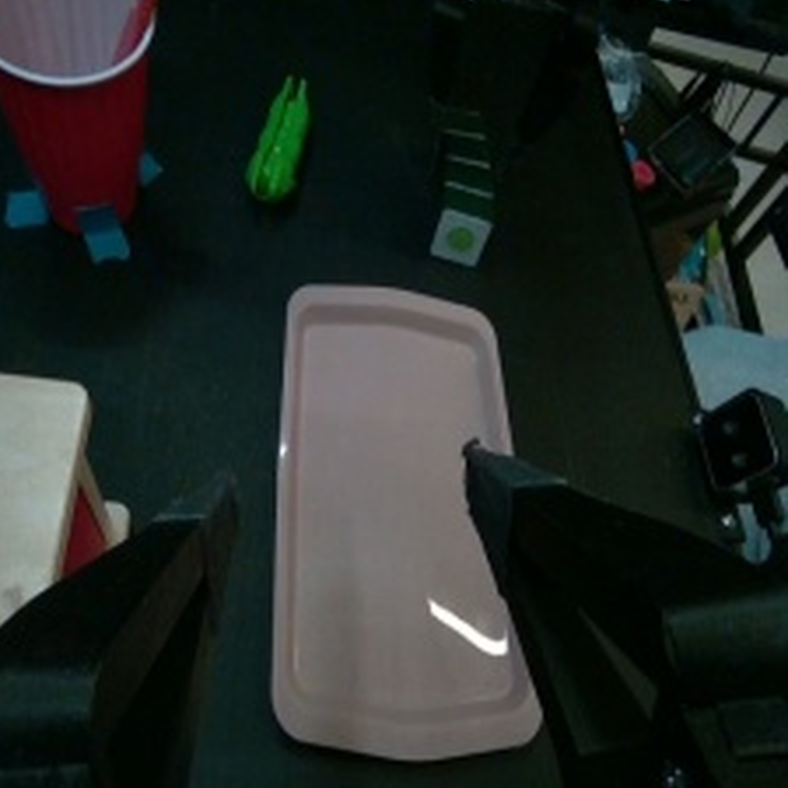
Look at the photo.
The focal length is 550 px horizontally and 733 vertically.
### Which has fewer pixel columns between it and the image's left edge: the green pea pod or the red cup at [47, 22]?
the red cup

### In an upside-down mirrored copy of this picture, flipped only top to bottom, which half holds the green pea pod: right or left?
left

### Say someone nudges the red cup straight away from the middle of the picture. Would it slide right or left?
left

